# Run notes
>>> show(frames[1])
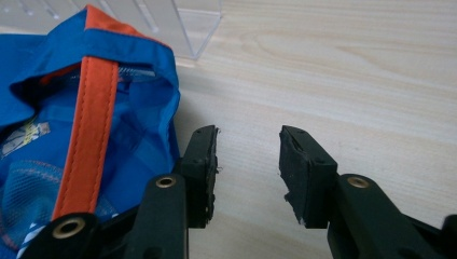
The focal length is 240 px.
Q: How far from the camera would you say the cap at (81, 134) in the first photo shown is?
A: 9.5 centimeters
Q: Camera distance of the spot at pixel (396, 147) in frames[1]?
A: 14.2 centimeters
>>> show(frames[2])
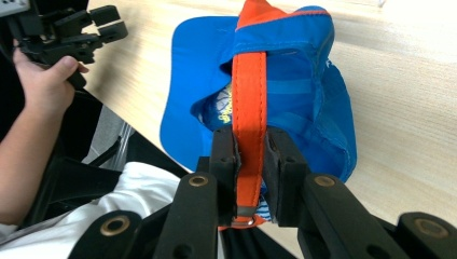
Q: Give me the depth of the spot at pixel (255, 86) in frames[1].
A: 18.2 centimeters
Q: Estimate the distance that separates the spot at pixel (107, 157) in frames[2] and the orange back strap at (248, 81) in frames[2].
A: 163.0 centimeters
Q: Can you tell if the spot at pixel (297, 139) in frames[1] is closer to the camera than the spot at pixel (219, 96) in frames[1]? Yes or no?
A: Yes
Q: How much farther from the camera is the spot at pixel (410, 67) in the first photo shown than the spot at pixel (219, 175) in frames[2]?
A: 9.2 centimeters
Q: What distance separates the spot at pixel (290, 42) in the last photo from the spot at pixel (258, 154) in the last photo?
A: 4.9 centimeters
